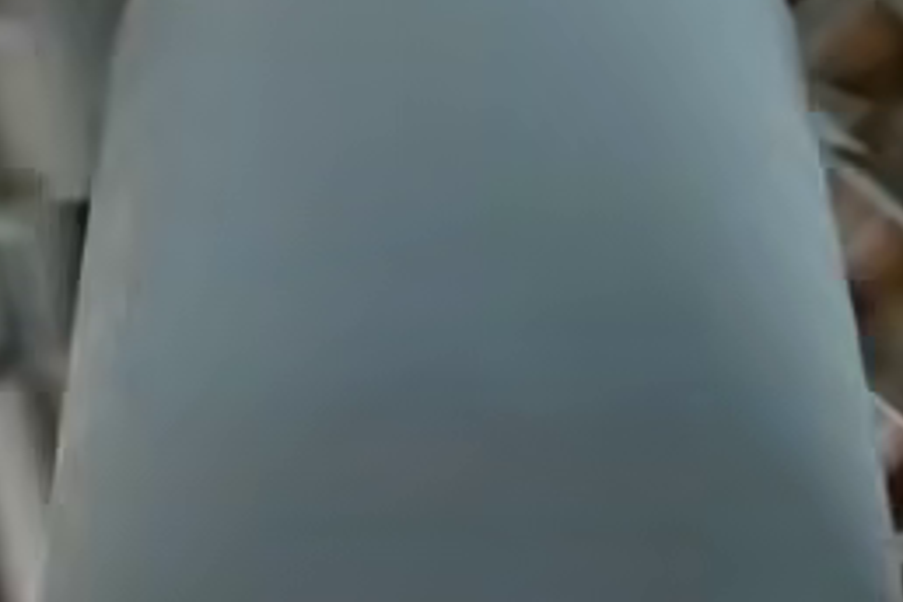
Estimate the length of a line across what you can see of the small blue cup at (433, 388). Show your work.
Physical size ≈ 5.8 cm
Edge pixels: (68, 388), (866, 388)
Size in the image = 866 - 68 = 798 px
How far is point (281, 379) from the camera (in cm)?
6.9
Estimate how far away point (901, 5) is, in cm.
26.5
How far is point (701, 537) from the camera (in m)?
0.066
